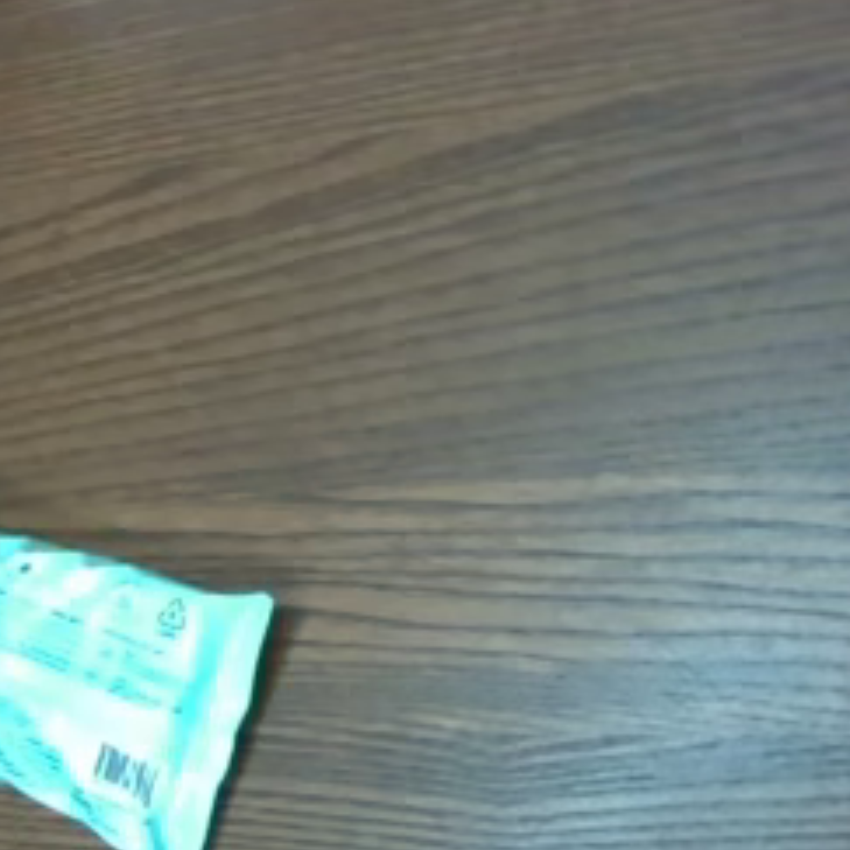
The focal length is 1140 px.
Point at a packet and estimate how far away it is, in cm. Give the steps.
Location: (61, 676)
Edge pixels: (19, 790), (92, 556)
Size in the image = √((92 − 19)² + (790 − 556)²) = 245 px
Actual size ≈ 7.3 cm
Depth = focal length × actual size / size in the image = 1140 × 7.3 / 245 = 34.0 cm
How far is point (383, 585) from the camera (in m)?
0.337
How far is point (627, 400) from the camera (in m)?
0.325
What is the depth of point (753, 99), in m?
0.332
